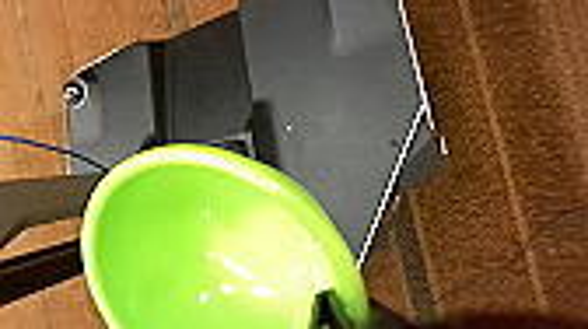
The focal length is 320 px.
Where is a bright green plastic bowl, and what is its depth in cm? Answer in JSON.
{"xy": [211, 246], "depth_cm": 16.1}
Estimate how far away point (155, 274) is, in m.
0.15
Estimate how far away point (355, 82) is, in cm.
42.7
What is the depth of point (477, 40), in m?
0.63
